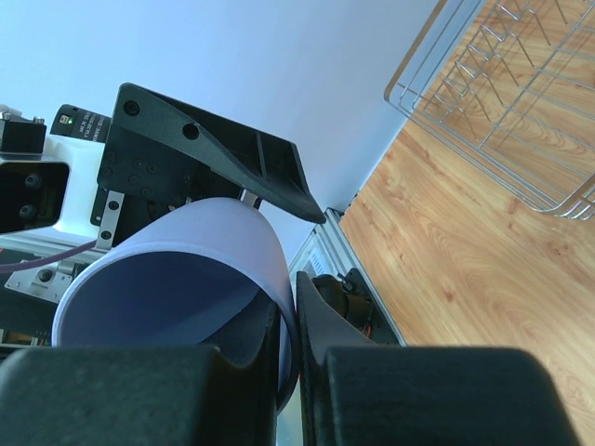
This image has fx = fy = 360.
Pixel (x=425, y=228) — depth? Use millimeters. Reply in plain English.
Pixel (x=425, y=228) sits 643mm from the camera.

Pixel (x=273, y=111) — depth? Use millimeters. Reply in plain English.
Pixel (x=273, y=111) sits 746mm from the camera.

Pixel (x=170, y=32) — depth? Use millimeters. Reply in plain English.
Pixel (x=170, y=32) sits 620mm from the camera.

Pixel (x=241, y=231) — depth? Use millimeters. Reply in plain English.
Pixel (x=241, y=231) sits 139mm from the camera.

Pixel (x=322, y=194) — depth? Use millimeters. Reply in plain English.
Pixel (x=322, y=194) sits 900mm from the camera.

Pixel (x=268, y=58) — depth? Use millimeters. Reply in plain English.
Pixel (x=268, y=58) sits 682mm from the camera.

